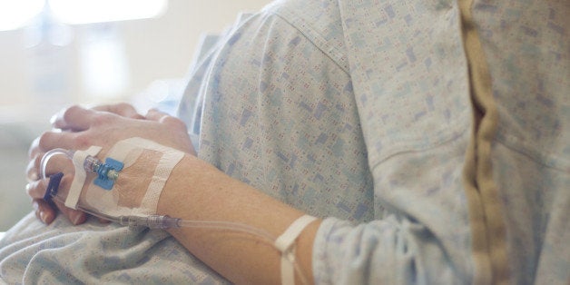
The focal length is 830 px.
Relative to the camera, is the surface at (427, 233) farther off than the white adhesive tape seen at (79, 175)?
no

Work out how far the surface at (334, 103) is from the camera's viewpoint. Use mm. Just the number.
677

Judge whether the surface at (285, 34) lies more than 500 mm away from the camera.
yes

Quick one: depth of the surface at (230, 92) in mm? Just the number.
713

